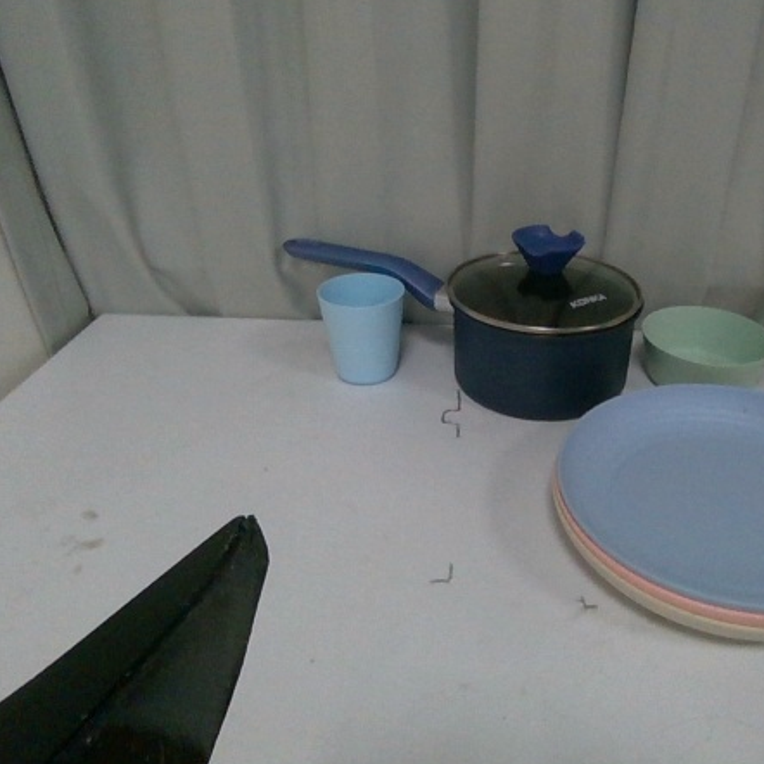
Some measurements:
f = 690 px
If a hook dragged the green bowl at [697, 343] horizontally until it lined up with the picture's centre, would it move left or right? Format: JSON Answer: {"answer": "left"}
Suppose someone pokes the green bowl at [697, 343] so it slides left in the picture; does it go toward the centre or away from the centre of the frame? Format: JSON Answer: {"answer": "toward the centre"}
